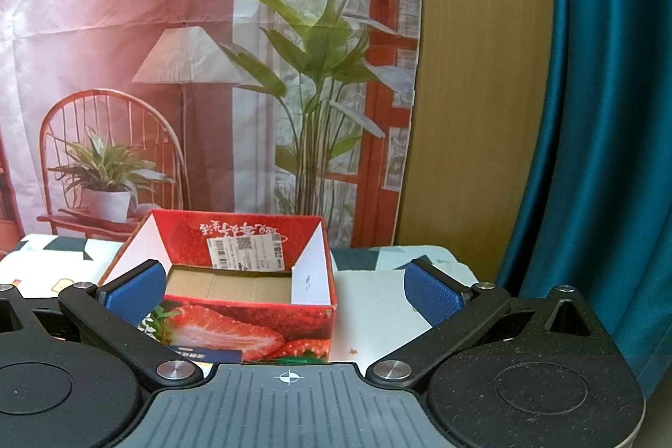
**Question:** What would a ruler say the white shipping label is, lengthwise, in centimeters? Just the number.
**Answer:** 13.4

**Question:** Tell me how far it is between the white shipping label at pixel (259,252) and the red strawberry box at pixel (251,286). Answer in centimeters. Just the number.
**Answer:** 6.3

